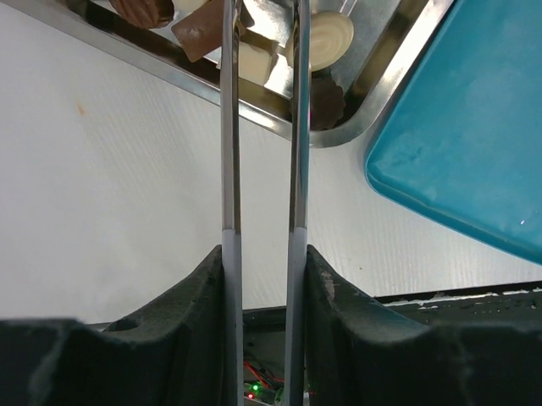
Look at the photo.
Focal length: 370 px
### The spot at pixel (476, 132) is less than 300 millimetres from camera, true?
yes

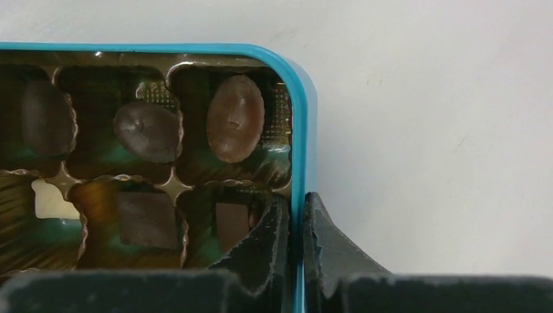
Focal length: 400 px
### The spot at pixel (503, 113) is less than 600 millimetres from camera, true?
yes

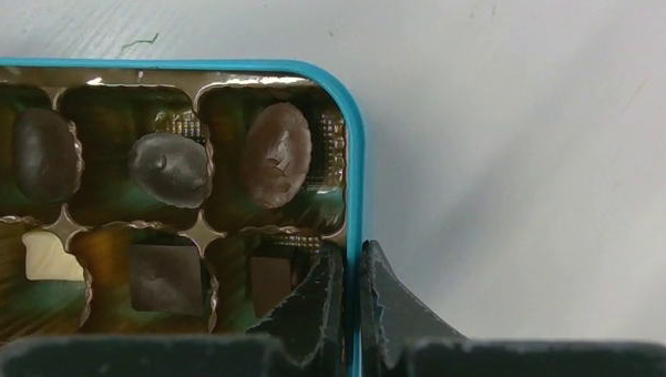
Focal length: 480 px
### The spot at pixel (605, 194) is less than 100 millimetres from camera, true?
no

